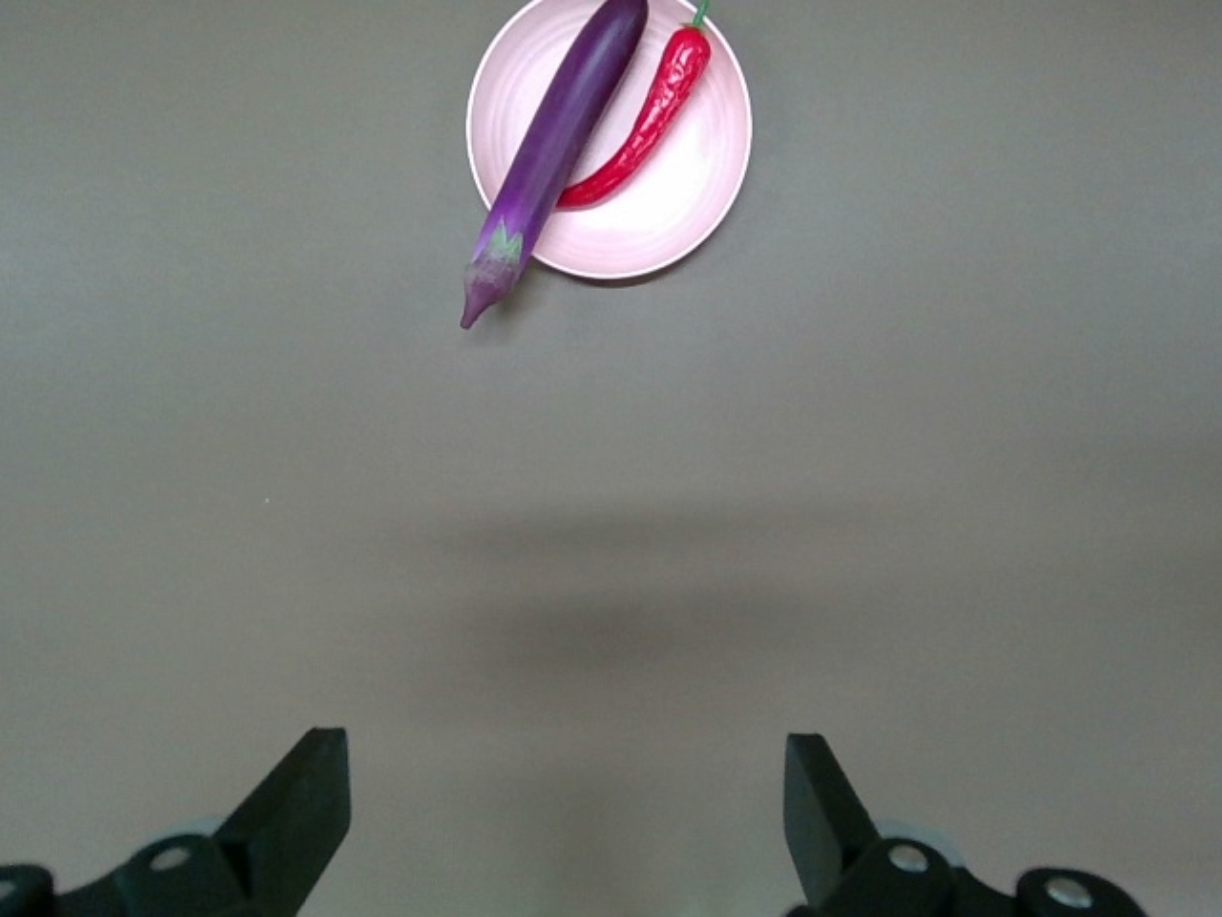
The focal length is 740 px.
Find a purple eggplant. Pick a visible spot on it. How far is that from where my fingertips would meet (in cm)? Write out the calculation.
Where the fingertips would meet: at (570, 746), depth ≈ 16.4 cm
Purple eggplant: at (587, 77), depth ≈ 48.0 cm
Ahead = object depth − fingertip depth = 48.0 − 16.4 = 31.6 cm
Right of the fingertips ≈ -0.9 cm
Down from the fingertips ≈ -31.6 cm
Straight-line distance = √(ahead² + right² + down²) = √(31.6² + (-0.9)² + (-31.6)²) = 44.7 cm
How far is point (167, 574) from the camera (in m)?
0.593
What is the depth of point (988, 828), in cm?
60.9
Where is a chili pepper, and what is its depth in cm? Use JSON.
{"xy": [684, 56], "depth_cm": 49.6}
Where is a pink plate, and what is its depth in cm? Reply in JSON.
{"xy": [673, 205], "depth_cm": 53.1}
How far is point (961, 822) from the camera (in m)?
0.608
